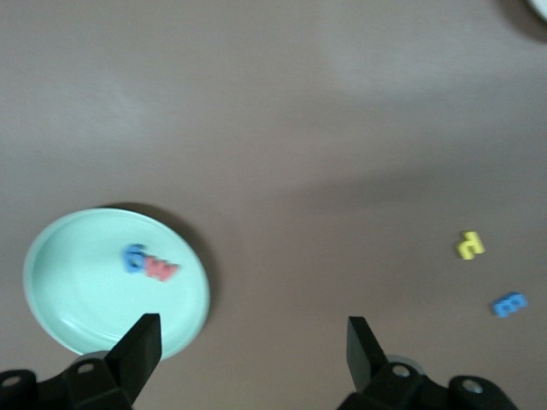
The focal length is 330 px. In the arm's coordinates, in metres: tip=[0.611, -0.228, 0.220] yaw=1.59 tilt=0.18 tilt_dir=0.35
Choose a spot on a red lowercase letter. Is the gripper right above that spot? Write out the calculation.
Red lowercase letter: at (161, 270)
Spot straight below the gripper: (255, 212)
Error right in the image ≈ -0.112 m
Error up in the image ≈ -0.063 m
Image right, in the arm's axes = (cos(yaw), sin(yaw)) = (cos(1.59), sin(1.59)) = (-0.019, 1.000)
Image up, in the arm's axes = (-sin(yaw), cos(yaw)) = (-1.000, -0.019)
Move = error right * image right + error up * image up = -0.112 * (-0.019, 1.000) + (-0.063) * (-1.000, -0.019) = (0.065, -0.111) m
New position = tip + move = (0.611, -0.228) + (0.065, -0.111) = (0.676, -0.339) m
Length of the move = sqrt(0.065^2 + (-0.111)^2) = 0.129 m
Lined up (within 0.02 m)? 0.129 >= 0.02, so no
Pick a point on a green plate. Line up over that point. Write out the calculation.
Green plate: at (78, 299)
Spot straight below the gripper: (255, 212)
Error right in the image ≈ -0.218 m
Error up in the image ≈ -0.101 m
Image right, in the arm's axes = (cos(yaw), sin(yaw)) = (cos(1.59), sin(1.59)) = (-0.019, 1.000)
Image up, in the arm's axes = (-sin(yaw), cos(yaw)) = (-1.000, -0.019)
Move = error right * image right + error up * image up = -0.218 * (-0.019, 1.000) + (-0.101) * (-1.000, -0.019) = (0.105, -0.216) m
New position = tip + move = (0.611, -0.228) + (0.105, -0.216) = (0.716, -0.444) m
Length of the move = sqrt(0.105^2 + (-0.216)^2) = 0.240 m
Lined up already (within 0.02 m)? 0.240 >= 0.02, so no
